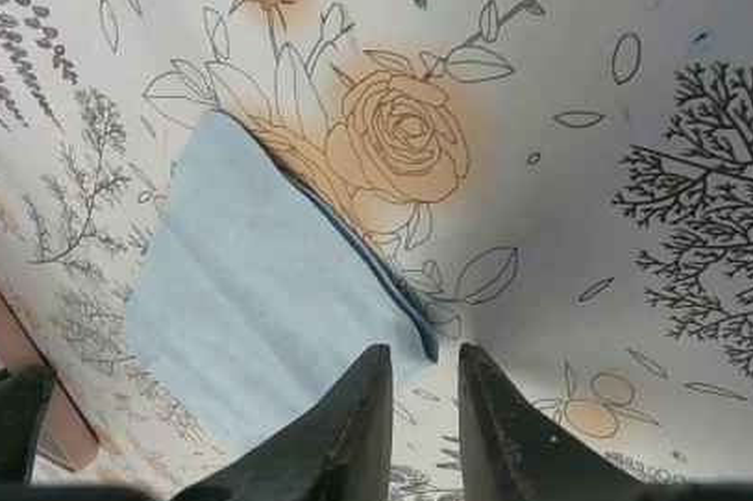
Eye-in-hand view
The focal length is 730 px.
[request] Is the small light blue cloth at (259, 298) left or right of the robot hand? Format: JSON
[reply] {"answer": "left"}
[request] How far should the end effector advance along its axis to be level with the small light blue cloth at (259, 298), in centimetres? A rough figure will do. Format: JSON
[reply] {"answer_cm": 4}
